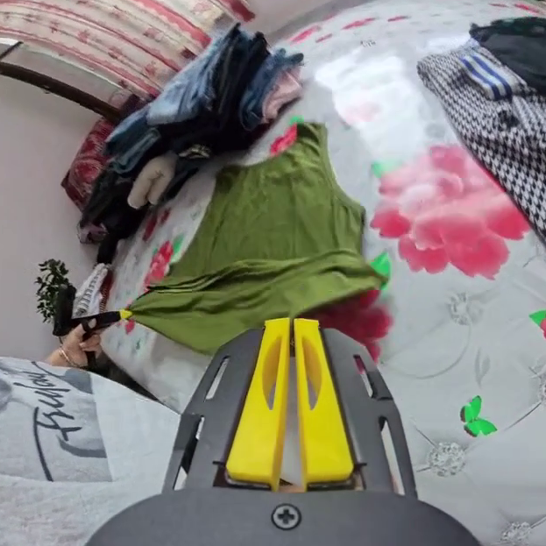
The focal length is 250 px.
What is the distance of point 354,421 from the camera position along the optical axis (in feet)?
0.204

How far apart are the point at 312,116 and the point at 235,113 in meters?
0.164

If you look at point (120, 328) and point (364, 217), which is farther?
point (120, 328)

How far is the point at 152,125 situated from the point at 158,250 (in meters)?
0.357

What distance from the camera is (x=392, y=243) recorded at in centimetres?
23.9

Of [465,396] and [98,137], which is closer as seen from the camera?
[465,396]

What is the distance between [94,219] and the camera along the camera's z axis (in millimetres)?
933

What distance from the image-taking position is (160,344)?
1.546 feet

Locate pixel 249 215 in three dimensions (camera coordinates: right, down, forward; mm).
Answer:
(-39, -98, 415)

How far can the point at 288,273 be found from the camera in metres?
0.294

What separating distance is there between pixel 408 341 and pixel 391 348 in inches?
0.67

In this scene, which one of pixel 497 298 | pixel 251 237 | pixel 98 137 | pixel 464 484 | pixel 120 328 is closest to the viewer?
pixel 464 484

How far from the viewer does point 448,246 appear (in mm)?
199

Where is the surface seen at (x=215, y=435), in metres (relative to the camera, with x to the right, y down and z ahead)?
(-0.017, 0.046, 0.060)

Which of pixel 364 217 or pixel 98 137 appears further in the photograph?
pixel 98 137

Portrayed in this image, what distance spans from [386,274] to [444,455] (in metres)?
0.170

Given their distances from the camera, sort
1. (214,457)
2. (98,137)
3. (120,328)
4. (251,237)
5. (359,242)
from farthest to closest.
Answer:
(98,137) > (120,328) > (251,237) > (359,242) > (214,457)

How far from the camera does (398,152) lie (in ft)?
0.919

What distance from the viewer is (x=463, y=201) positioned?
0.203 m

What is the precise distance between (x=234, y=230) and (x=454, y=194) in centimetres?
32.7

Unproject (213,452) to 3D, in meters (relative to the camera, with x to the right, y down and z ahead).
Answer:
(-0.017, 0.048, 0.055)

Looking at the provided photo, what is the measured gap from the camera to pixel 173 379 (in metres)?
0.389
